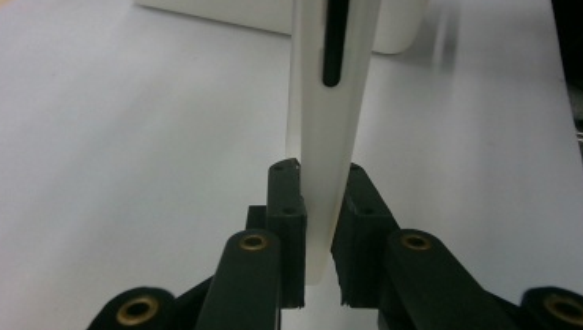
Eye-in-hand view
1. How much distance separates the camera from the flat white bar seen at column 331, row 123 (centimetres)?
6.9
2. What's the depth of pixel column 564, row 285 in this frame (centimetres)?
17.0
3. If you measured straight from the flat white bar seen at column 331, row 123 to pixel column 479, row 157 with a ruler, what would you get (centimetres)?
18.8
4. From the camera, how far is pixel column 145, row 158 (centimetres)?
21.6
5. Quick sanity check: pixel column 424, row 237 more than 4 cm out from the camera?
yes
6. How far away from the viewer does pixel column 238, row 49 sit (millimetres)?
285
